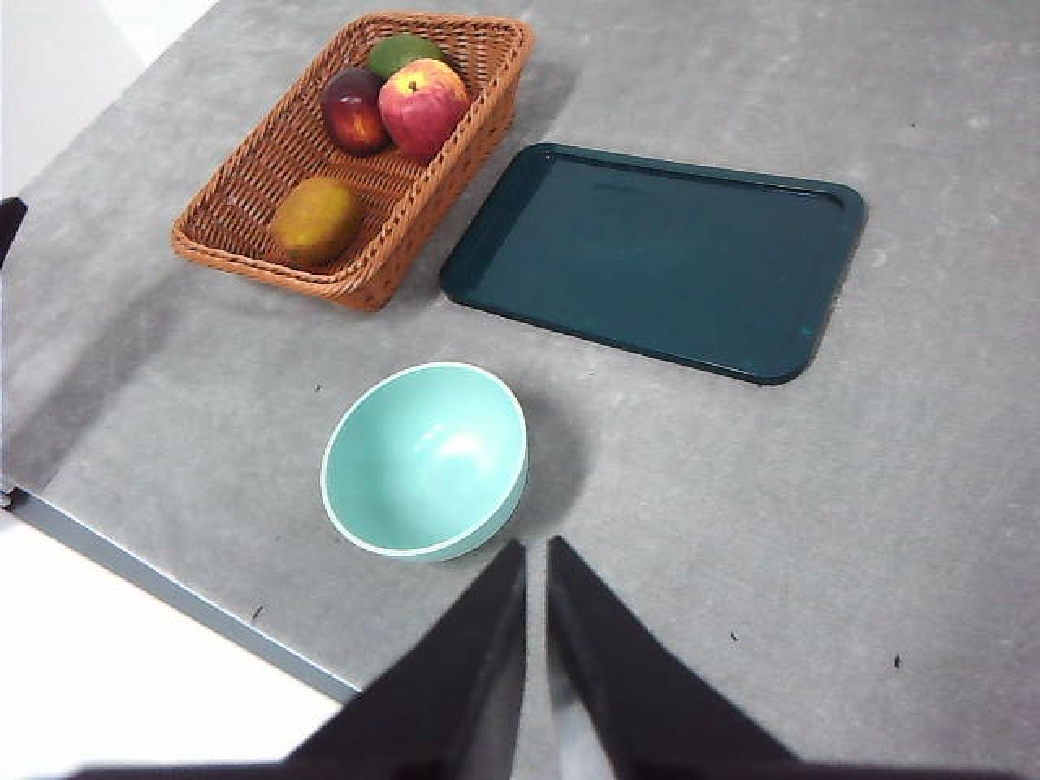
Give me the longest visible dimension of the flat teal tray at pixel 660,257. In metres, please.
0.270m
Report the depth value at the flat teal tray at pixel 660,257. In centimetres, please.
50.7cm
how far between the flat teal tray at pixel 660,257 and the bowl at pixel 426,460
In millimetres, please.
212mm
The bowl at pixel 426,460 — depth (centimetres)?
46.4cm
